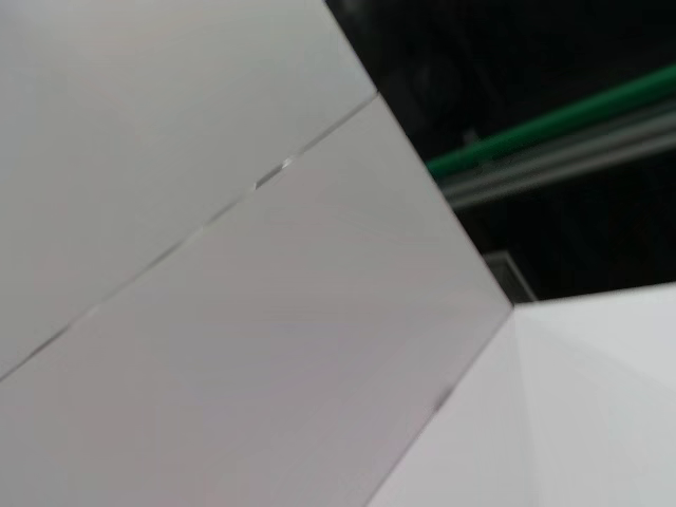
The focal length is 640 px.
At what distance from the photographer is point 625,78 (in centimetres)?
239.3

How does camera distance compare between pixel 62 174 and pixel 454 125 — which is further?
pixel 454 125

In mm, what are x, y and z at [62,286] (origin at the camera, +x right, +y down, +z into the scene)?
(-273, 30, 624)

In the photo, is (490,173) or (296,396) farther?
(490,173)

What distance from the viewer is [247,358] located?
724mm

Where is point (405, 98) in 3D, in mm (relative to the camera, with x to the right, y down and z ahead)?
(290, -758, 3088)

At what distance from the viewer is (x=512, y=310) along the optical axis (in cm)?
101.7

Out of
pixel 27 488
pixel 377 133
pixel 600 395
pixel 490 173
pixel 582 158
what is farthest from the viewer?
pixel 490 173

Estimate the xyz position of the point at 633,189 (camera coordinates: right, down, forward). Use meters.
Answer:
(1.167, -0.269, 2.614)

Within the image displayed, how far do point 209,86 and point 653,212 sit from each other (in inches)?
91.91

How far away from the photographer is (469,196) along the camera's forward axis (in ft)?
9.635

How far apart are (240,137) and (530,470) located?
1.608 feet

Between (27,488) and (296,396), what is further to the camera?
(296,396)

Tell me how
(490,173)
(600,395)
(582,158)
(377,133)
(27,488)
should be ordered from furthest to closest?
(490,173)
(582,158)
(377,133)
(600,395)
(27,488)

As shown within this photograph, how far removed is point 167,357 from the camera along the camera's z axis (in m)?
0.673

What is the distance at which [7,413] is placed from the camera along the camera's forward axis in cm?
58.9

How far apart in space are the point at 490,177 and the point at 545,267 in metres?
0.685

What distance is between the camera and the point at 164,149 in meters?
0.694

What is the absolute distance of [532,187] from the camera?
266.8 centimetres

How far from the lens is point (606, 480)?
60.5cm

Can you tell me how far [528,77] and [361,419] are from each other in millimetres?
2192

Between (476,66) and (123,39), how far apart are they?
7.581 feet

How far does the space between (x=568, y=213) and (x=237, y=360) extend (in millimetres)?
2493
